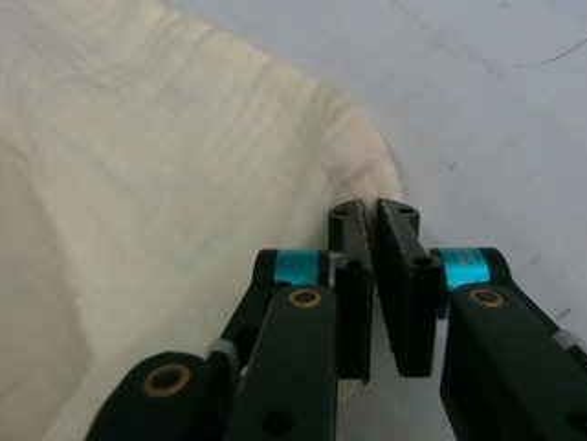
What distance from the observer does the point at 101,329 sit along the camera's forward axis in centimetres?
11.8

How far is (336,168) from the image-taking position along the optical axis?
0.100m

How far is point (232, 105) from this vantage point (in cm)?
13.7

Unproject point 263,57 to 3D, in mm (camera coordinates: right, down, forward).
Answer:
(-10, -58, 142)

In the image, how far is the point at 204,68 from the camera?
0.479 ft

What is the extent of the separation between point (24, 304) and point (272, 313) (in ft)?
0.319

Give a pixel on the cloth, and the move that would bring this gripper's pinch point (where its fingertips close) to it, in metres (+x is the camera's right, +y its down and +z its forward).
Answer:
[123,184], offset (-0.074, -0.020, 0.024)

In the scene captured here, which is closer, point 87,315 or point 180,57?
point 87,315

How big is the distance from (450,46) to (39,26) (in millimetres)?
166

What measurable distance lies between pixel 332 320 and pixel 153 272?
73 millimetres

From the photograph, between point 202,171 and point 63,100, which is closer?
point 202,171

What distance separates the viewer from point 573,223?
3.92 inches

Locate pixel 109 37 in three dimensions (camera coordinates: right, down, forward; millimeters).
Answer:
(-72, -72, 163)

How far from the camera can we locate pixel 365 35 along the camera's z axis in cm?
13.6

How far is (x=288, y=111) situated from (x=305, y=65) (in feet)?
0.063

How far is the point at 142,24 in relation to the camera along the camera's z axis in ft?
0.530

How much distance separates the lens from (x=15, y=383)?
0.386 feet

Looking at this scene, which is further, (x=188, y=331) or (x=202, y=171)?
(x=202, y=171)
